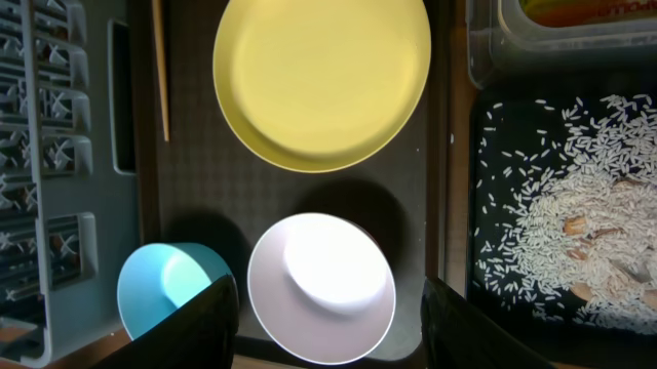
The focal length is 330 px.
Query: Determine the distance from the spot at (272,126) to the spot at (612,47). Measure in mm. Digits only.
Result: 253
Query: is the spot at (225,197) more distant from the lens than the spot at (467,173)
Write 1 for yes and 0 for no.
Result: 1
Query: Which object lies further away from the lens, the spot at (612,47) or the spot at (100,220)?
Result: spot at (100,220)
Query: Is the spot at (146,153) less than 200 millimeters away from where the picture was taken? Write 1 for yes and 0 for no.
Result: 0
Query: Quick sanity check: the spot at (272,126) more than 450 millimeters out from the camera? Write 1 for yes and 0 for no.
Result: 0
